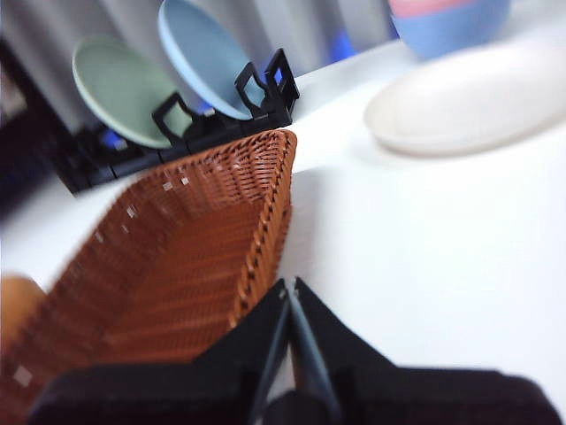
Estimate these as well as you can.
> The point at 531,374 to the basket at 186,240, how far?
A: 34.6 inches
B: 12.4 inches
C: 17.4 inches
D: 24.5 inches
B
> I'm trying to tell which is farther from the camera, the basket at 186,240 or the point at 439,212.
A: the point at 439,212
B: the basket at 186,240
B
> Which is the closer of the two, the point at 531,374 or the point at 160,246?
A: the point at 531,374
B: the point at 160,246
A
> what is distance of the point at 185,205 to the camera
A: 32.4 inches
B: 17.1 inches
B
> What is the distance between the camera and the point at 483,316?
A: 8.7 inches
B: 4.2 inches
A
